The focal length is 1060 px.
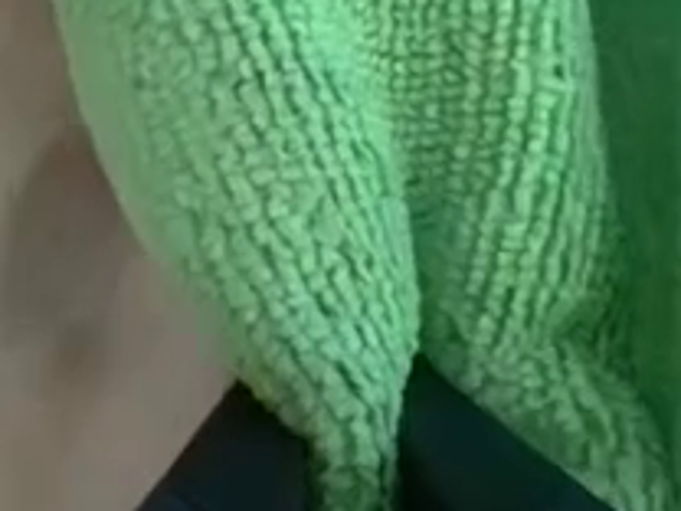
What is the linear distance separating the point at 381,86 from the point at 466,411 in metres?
0.03

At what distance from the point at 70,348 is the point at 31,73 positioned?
0.094 feet

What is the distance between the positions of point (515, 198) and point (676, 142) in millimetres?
17

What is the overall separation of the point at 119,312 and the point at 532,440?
0.132ft

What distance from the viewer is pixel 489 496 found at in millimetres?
76

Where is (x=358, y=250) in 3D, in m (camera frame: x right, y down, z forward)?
(0.001, -0.001, 0.093)

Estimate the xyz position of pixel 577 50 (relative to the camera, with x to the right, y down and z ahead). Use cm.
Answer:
(2.2, -2.0, 10.4)

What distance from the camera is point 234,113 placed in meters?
0.09

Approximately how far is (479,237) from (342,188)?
0.01 meters

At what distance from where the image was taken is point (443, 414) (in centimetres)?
9.1

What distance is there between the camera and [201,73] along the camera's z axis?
0.303 ft

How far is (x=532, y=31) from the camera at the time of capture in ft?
0.34

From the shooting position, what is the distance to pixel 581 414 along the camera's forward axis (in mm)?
100

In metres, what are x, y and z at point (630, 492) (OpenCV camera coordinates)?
(0.026, 0.021, 0.099)

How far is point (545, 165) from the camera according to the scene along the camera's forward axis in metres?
0.10

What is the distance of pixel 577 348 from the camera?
10.2 centimetres

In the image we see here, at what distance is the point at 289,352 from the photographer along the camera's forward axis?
9.0 cm

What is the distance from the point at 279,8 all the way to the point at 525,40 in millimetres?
24
